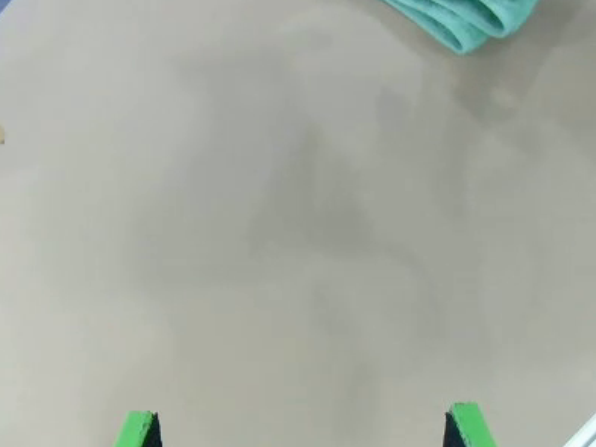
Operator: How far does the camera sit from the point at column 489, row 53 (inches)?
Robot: about 14.7 inches
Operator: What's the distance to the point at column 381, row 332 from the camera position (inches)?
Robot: about 14.4 inches
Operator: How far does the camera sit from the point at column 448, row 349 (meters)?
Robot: about 0.358 meters
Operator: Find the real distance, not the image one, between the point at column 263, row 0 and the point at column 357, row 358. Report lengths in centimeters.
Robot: about 27.5 centimeters
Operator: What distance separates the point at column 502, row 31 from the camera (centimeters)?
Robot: about 35.3 centimeters
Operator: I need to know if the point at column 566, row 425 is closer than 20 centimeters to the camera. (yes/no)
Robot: no
